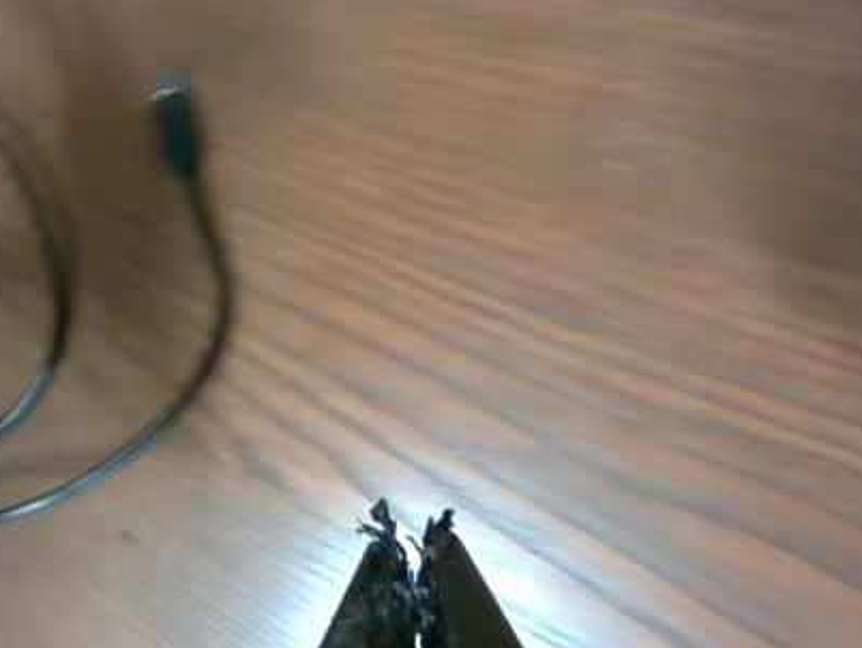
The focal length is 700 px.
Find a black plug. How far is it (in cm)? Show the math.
Pixel: (179, 142)
Edge pixels: (165, 73), (187, 181)
Span in pixels = √((187 − 165)² + (181 − 73)²) = 110 px
Real span ≈ 4.6 cm
Distance from the camera = focal length × real span ÷ span in pixels = 700 × 4.6 ÷ 110 = 29.3 cm
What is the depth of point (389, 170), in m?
0.24
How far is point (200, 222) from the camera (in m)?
0.27
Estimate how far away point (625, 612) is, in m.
0.20
